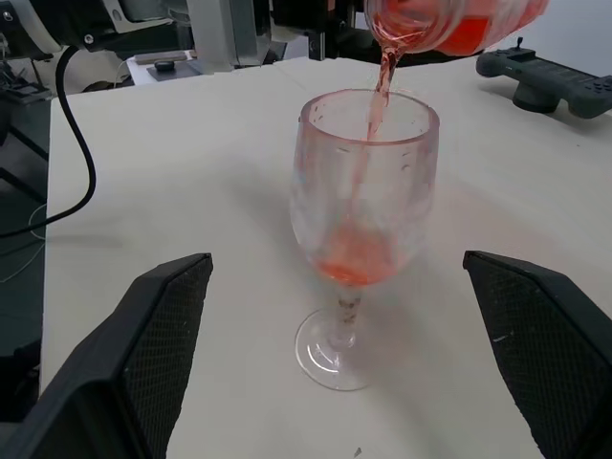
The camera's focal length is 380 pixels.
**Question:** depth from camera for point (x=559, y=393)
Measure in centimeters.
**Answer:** Roughly 6.7 centimeters.

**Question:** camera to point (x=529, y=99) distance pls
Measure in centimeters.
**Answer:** About 56.3 centimeters from the camera.

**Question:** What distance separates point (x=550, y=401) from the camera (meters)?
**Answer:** That's 0.069 meters.

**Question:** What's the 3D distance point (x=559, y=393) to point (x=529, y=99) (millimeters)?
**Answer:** approx 624 millimeters

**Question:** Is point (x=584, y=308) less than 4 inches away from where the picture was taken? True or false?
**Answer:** True.

